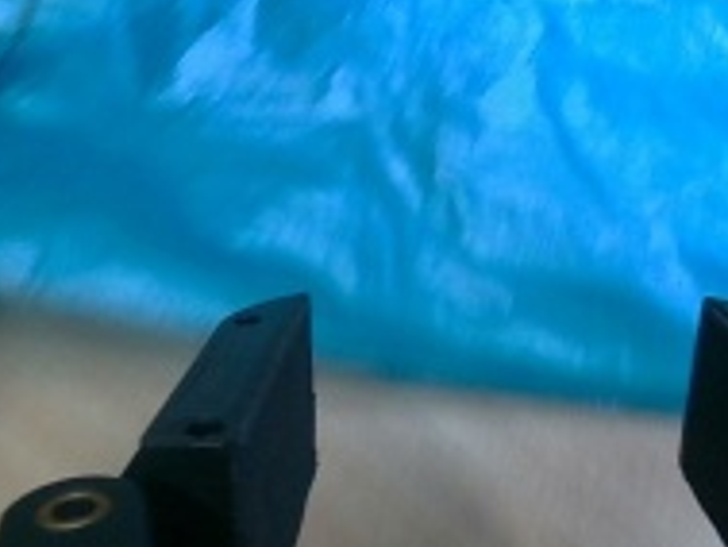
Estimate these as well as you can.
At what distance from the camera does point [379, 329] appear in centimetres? Somewhere near 15.4 cm.
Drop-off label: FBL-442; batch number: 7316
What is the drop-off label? The drop-off label is FBL-442.
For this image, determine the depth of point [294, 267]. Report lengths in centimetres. Approximately 15.9 cm.
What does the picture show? A blurry close-up shows a shiny, wrinkled blue sheet or bag on a beige-grey surface, with two dark gripper fingers in front.
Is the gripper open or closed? It is open.
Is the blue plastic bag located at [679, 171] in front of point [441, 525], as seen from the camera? no
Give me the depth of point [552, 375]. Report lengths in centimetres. About 15.0 cm from the camera.
